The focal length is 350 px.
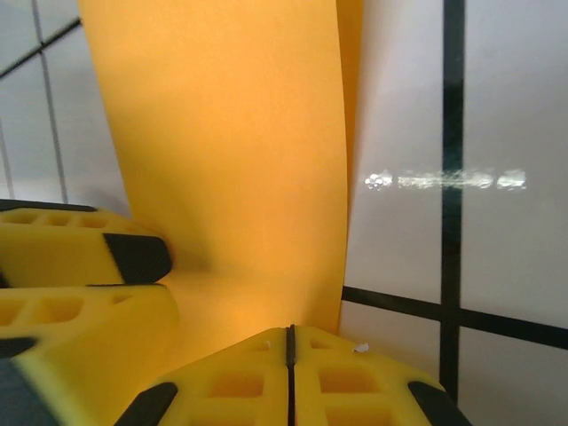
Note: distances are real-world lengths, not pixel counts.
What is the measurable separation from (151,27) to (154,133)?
3.5 cm

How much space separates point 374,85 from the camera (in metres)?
0.077

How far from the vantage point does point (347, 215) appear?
0.086m

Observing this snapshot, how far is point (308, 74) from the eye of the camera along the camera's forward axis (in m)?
0.084

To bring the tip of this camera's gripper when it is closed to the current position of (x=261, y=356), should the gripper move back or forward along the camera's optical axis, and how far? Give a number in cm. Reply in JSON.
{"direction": "back", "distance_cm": 2.0}

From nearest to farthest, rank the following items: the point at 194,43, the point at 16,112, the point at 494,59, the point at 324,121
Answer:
the point at 494,59 < the point at 324,121 < the point at 194,43 < the point at 16,112

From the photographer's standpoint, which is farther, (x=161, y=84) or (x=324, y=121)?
(x=161, y=84)

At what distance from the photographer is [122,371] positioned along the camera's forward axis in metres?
0.089

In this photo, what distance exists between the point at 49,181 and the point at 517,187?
231mm

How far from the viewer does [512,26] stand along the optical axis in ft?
0.197

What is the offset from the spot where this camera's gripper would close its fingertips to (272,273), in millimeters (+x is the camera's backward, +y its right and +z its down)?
(-11, -5, -18)

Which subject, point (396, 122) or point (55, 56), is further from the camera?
point (55, 56)

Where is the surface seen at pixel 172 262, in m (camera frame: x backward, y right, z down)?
(-0.135, -0.043, 0.018)

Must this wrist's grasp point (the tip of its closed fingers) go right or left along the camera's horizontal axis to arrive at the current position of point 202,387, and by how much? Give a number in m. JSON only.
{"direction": "left", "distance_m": 0.017}

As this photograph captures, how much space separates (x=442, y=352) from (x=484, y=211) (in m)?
0.033

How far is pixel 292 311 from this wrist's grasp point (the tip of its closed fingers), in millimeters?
11

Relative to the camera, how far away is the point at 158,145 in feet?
0.416

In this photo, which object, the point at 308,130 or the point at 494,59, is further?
the point at 308,130

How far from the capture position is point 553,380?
0.213ft

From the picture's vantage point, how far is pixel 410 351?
8.2 cm

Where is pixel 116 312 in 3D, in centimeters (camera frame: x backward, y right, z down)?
(-8.8, -4.2, 2.4)

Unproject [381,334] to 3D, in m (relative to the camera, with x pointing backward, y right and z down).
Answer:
(-0.086, 0.024, 0.029)

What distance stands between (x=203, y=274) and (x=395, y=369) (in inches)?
3.04

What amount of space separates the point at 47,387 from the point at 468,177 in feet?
0.321

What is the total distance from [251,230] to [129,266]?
5.7cm

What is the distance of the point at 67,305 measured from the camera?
9.0cm

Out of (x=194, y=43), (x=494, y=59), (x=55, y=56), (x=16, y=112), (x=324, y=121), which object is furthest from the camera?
(x=16, y=112)
